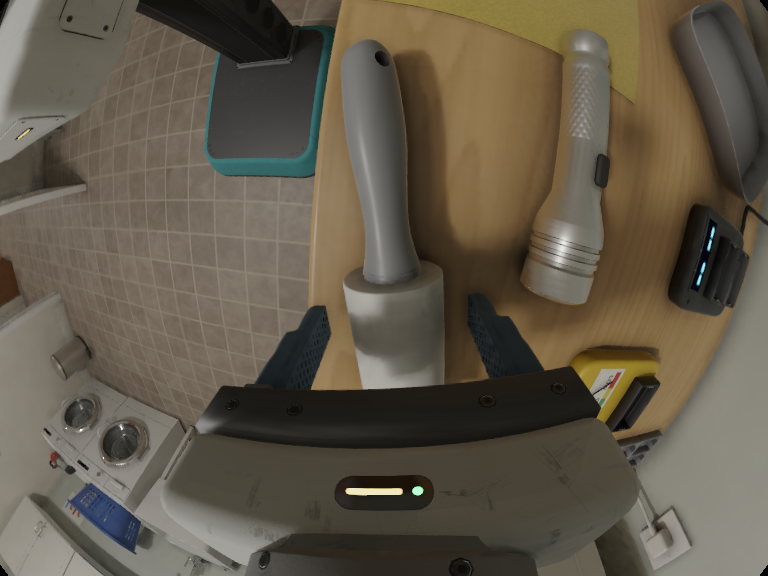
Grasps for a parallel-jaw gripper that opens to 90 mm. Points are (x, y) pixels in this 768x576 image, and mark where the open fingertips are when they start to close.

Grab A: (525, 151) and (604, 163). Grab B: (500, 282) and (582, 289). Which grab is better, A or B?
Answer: A

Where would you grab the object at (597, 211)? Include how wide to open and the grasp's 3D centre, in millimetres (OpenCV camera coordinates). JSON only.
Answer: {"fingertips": [[508, 168], [616, 140]], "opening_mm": 87, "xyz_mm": [109, -80, 130]}

